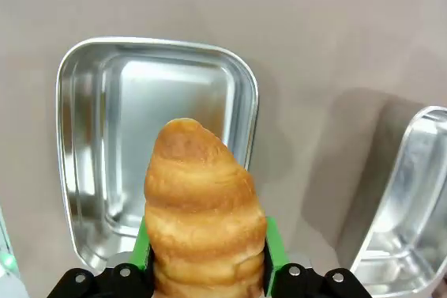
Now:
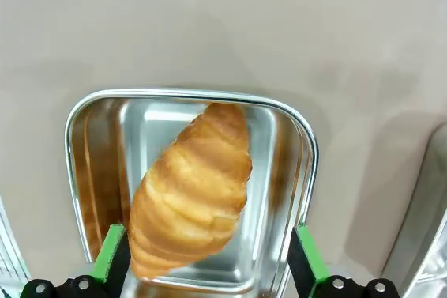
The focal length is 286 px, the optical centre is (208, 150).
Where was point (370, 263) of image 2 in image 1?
[325, 231]
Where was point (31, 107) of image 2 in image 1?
[28, 59]
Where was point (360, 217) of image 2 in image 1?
[314, 181]
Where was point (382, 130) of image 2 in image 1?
[334, 99]
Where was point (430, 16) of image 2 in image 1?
[384, 6]
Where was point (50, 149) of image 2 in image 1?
[40, 98]
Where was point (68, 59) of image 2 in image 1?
[67, 19]
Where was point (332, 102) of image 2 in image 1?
[289, 70]
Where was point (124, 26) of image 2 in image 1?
out of view
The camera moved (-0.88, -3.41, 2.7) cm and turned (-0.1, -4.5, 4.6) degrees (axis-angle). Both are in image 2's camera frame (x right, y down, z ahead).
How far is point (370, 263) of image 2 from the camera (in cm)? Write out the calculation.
Same point in image 1: (325, 231)
Lens distortion: too large to triangulate
Depth by eye ≈ 21.3 cm
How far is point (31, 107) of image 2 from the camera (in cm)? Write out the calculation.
Same point in image 1: (28, 59)
Lens distortion: too large to triangulate
Depth by eye ≈ 19.4 cm
